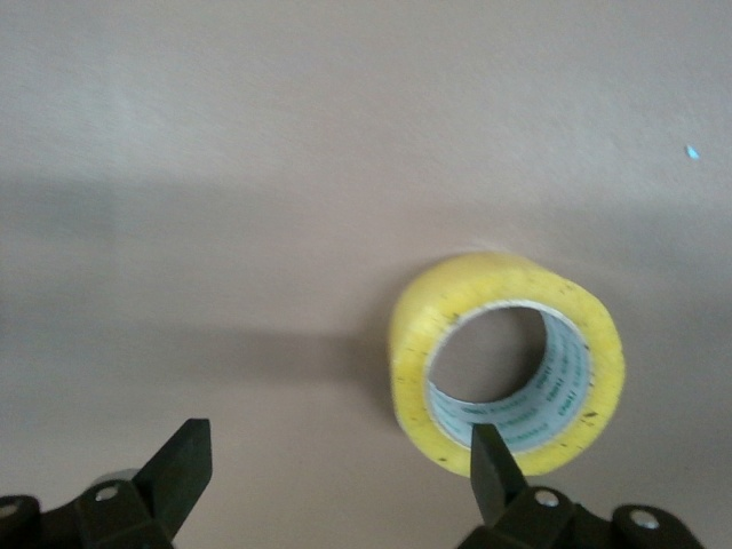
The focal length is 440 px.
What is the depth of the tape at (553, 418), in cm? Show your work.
Physical size ≈ 11.0 cm
Edge pixels: (391, 364), (623, 364)
Size in pixels = 623 − 391 = 232 px
Distance from the camera = focal length × physical size ÷ size in pixels = 440 × 11.0 ÷ 232 = 20.9 cm
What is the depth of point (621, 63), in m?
0.221
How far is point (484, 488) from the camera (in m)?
0.133
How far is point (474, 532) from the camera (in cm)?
8.6
